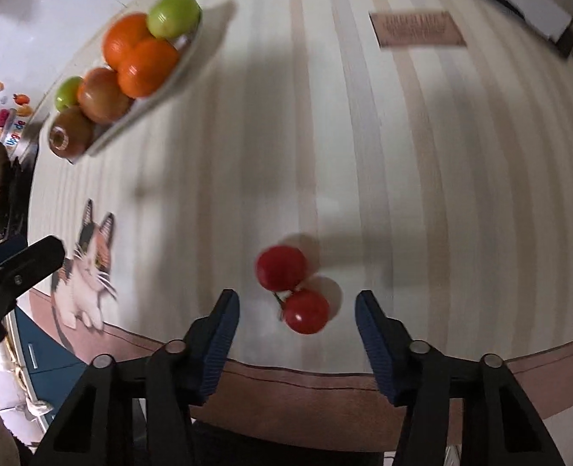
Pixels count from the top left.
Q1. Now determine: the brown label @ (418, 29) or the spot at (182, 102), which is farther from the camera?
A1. The spot at (182, 102)

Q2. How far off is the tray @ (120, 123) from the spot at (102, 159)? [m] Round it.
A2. 0.07 metres

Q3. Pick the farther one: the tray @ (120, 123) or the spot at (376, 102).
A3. The tray @ (120, 123)

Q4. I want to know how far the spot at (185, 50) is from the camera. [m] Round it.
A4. 0.19 metres

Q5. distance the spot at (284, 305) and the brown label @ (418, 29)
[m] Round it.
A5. 0.23 metres

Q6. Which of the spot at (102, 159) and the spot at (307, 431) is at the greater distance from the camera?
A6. The spot at (102, 159)

